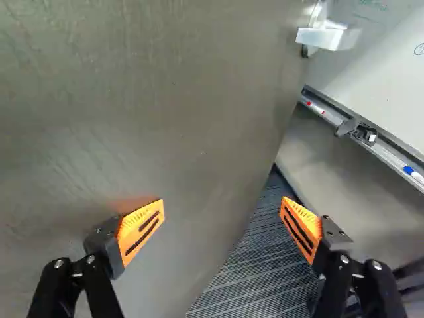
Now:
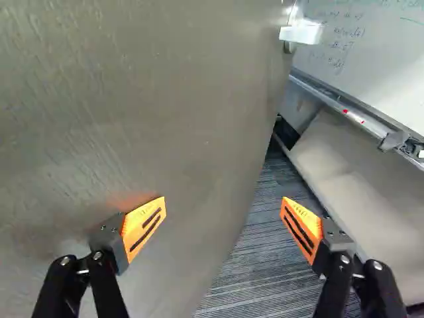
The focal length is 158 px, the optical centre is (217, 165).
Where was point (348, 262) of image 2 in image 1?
on the gripper
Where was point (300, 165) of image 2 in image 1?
[276, 157]
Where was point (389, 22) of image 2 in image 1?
[343, 19]
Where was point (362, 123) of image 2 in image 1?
[322, 113]
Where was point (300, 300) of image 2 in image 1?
[274, 279]
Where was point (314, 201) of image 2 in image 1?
[288, 190]
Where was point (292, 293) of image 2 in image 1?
[268, 273]
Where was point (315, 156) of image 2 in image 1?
[288, 148]
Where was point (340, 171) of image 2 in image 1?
[309, 161]
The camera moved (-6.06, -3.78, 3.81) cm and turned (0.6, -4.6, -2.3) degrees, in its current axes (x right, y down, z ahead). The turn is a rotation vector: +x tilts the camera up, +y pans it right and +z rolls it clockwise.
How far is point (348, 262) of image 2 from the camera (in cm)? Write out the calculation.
Match in image 1: it moves with the camera, so can't triangulate
Depth ≈ 10.1 cm
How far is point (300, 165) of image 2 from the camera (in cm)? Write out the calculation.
Match in image 1: (276, 157)
Lens distortion: small
Corrected for the turn = (276, 157) rotated by (-0.6, 4.6, 2.3) degrees = (291, 161)
Shift in x = 291 − 300 = -9 px, too small to triangulate
Depth ≈ 139.8 cm
